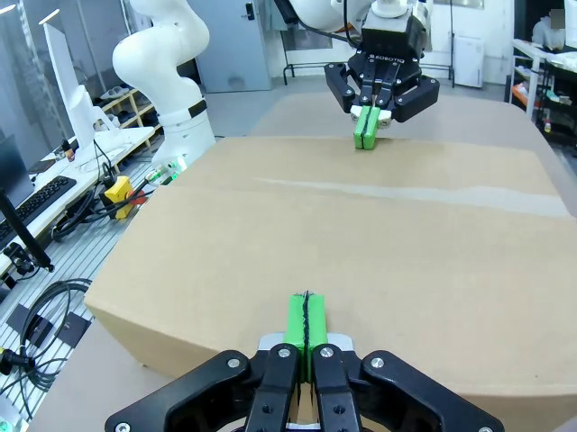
Need the camera-distance difference: pixel (123, 269) minus pixel (547, 335). In inches, please. Use a full sentence.
Measured from the camera, pixel (123, 269) sits behind pixel (547, 335) by 3.5 inches.

Need the camera-distance difference: pixel (116, 283) minus pixel (292, 301). In inches, please. Use a full sentence.
Measured from the camera, pixel (116, 283) sits behind pixel (292, 301) by 2.5 inches.

Need the camera-distance difference: pixel (498, 34) minus pixel (515, 83). In inches, please. Use a full sentence.
Measured from the camera, pixel (498, 34) sits behind pixel (515, 83) by 14.4 inches.

Looking at this photo, what's the depth of pixel (261, 28) (inches)? Use a full sentence.
The camera is separated from pixel (261, 28) by 122.6 inches.

